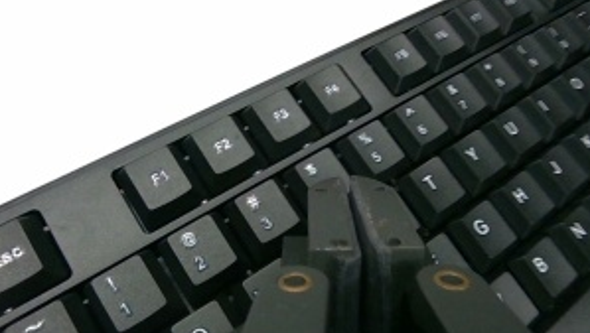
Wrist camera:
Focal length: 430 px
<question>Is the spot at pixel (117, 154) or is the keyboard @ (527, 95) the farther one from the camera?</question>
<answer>the keyboard @ (527, 95)</answer>
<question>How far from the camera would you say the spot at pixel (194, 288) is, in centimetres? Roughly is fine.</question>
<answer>10 cm</answer>
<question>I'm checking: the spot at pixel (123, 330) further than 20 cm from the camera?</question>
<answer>no</answer>
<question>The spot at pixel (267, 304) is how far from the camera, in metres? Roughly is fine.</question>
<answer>0.06 m</answer>
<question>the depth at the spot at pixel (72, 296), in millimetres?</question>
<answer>99 mm</answer>
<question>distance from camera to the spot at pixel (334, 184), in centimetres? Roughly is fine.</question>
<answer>10 cm</answer>
